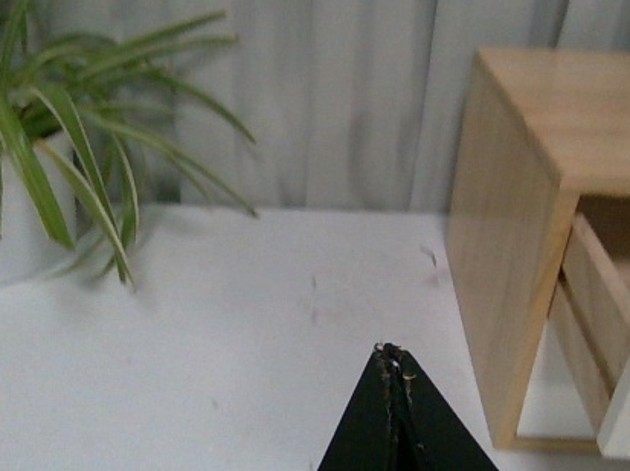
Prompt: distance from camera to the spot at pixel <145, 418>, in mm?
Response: 440 mm.

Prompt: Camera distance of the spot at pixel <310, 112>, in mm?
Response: 637 mm.

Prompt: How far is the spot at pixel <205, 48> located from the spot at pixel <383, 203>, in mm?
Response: 259 mm.

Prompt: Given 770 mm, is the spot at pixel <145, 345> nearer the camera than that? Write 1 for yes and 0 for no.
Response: 1

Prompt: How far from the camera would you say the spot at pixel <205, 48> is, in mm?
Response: 599 mm.

